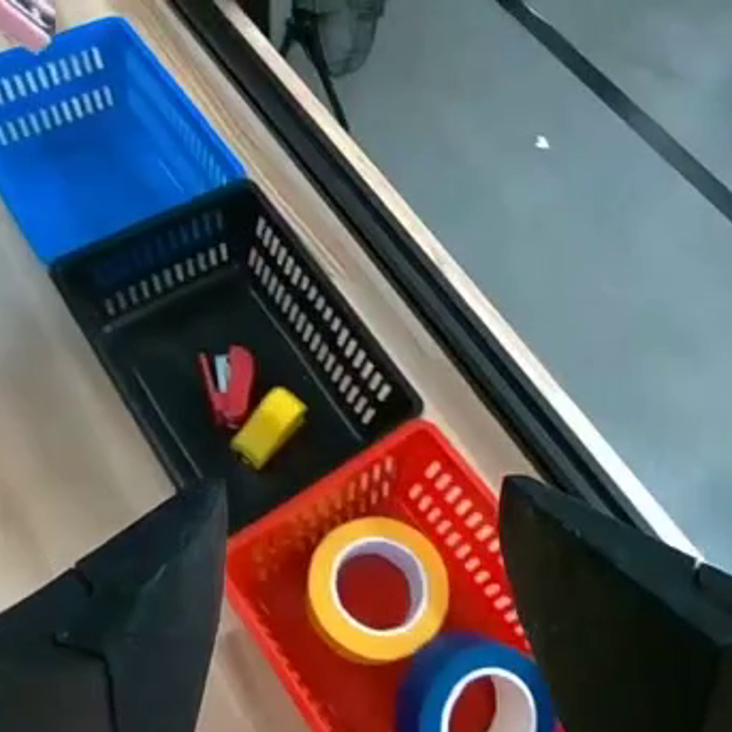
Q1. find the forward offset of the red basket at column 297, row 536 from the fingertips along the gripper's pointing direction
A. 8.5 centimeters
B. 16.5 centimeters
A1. B.

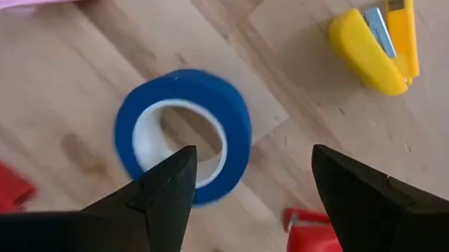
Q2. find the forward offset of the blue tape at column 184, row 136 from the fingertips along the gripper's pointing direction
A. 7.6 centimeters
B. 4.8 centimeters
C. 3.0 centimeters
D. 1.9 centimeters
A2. C.

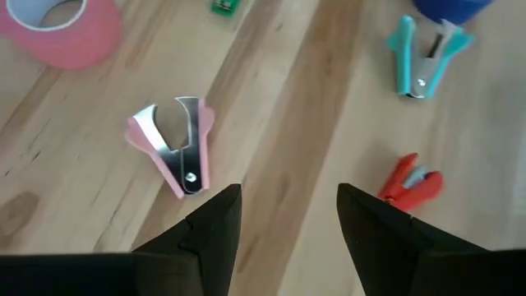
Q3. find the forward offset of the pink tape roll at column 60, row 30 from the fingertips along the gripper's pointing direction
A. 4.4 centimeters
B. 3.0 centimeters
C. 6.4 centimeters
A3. C.

